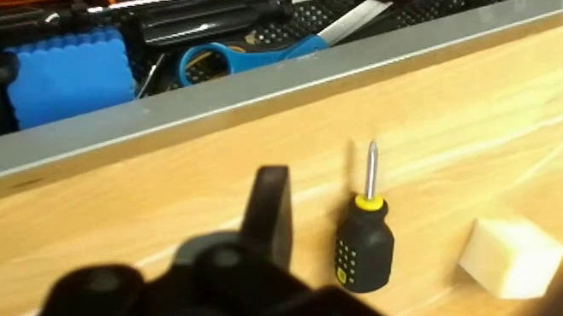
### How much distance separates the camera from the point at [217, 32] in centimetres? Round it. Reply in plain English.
Maybe 40 centimeters.

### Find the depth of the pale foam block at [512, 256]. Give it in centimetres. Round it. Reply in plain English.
42 centimeters from the camera.

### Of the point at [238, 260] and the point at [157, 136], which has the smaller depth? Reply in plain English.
The point at [238, 260] is closest.

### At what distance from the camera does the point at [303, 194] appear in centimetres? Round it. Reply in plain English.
I'd say 36 centimeters.

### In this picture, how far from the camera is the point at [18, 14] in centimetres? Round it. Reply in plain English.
Close to 34 centimeters.

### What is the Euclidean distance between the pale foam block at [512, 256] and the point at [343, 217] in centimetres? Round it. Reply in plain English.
That's roughly 13 centimeters.

